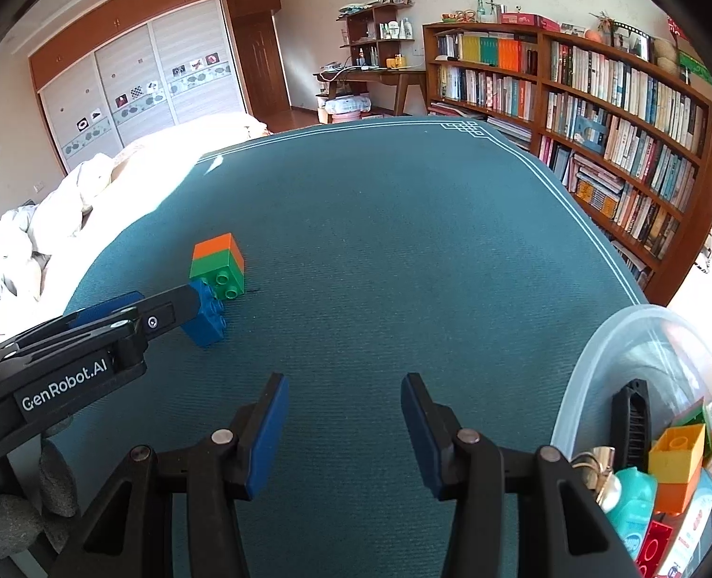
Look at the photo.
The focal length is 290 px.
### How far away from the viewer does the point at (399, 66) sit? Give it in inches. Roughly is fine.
66 in

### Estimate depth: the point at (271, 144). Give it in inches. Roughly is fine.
16 in

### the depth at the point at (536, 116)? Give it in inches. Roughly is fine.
38 in

